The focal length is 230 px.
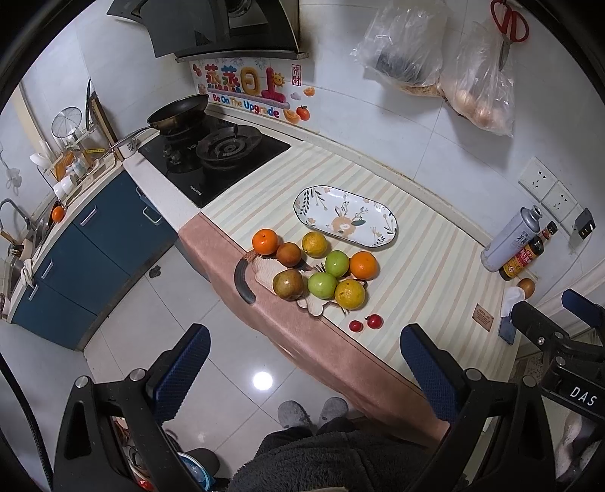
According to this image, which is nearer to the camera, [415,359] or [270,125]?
[415,359]

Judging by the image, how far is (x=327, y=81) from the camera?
1.837 feet

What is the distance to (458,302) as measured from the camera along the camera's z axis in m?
0.490

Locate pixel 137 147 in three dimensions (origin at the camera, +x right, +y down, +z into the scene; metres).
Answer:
(-0.890, -0.586, 0.893)

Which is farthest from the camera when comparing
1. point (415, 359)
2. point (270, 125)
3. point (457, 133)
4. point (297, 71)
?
point (270, 125)

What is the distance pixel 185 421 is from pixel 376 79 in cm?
170.6

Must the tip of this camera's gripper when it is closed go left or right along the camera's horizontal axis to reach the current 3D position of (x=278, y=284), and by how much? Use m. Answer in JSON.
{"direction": "left", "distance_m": 0.051}

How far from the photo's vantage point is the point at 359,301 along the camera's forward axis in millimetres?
457

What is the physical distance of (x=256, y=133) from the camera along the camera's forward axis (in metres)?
0.760

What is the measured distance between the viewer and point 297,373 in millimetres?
1116

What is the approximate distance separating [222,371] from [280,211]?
0.969 metres

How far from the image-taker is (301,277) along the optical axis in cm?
48.4

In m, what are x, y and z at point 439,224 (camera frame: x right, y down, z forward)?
(0.408, -0.097, 0.613)

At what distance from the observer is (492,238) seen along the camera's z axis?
538 millimetres

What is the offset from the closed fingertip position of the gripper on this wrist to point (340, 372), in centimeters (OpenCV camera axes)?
(7.3, 19.8, 29.2)

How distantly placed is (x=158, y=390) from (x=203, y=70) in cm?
134.1

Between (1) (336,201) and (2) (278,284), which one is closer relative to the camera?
(2) (278,284)

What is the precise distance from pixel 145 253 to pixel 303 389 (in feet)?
4.285

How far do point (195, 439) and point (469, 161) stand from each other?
1691 millimetres

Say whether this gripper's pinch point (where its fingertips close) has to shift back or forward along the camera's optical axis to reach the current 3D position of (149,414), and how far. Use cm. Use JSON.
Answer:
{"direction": "back", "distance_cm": 8.1}

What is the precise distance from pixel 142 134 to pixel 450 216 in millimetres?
1469

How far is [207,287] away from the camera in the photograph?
135.5 cm

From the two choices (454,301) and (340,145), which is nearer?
(454,301)

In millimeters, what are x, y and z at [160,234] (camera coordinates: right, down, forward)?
(-968, -151, 1349)

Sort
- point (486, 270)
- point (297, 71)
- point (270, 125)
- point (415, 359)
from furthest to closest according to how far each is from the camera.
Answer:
point (270, 125) > point (297, 71) > point (486, 270) > point (415, 359)

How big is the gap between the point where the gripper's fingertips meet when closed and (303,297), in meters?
0.379

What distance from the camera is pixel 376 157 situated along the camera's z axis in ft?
2.218
